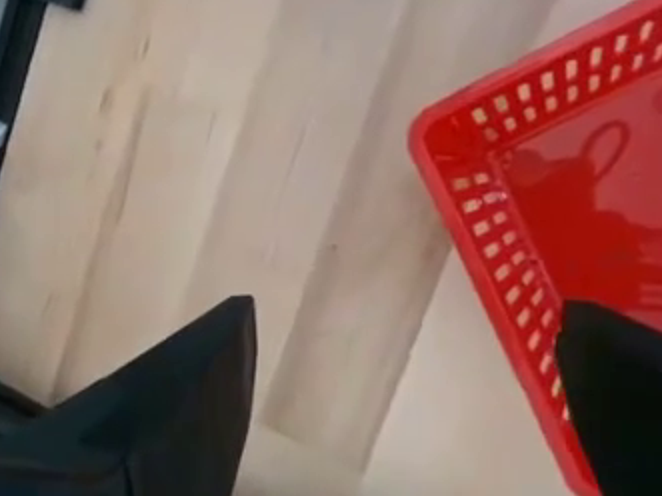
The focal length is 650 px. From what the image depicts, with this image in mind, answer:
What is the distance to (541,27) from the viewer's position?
0.706 ft

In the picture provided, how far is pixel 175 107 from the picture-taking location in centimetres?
25.9

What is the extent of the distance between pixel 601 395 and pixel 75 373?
0.811ft

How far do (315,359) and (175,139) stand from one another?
0.340 ft

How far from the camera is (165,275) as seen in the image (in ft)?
0.880

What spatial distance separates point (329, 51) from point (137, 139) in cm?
8.8

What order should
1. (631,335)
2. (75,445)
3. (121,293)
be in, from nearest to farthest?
(75,445)
(631,335)
(121,293)

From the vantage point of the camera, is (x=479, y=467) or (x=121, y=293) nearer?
(x=479, y=467)

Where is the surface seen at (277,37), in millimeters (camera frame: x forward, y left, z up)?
(244, 20, 81)

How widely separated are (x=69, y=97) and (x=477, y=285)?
19.5 cm

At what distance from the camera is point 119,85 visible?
266 mm

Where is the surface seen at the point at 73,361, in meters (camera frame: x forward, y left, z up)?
(0.286, 0.111, -0.048)

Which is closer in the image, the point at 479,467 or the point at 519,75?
the point at 519,75

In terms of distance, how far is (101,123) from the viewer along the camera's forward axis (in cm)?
27.0

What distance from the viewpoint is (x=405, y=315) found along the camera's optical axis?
240 millimetres

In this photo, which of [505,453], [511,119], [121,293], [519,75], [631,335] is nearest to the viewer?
[631,335]

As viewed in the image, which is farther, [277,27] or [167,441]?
[277,27]

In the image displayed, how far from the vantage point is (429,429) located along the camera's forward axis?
24.2cm

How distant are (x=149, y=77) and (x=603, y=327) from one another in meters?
0.220

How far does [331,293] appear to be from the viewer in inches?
9.75

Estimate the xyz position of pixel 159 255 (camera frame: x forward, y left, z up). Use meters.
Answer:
(0.268, 0.070, -0.003)

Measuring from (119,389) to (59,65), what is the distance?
0.240m

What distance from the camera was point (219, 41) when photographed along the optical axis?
251 mm
